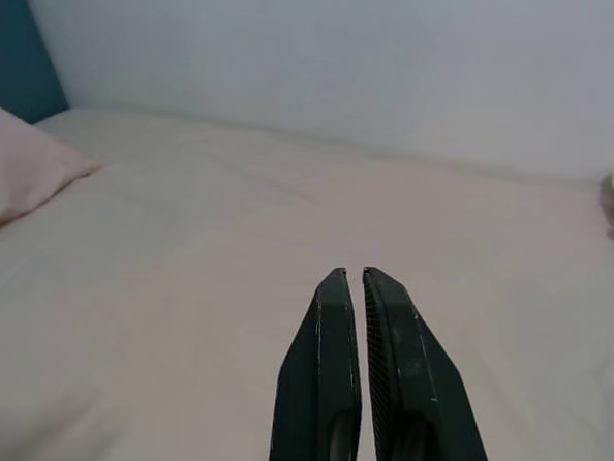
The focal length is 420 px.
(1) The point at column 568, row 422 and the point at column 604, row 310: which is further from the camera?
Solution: The point at column 604, row 310
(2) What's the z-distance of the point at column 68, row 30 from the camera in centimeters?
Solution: About 98.2 cm
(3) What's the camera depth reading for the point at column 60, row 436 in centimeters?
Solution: About 42.9 cm
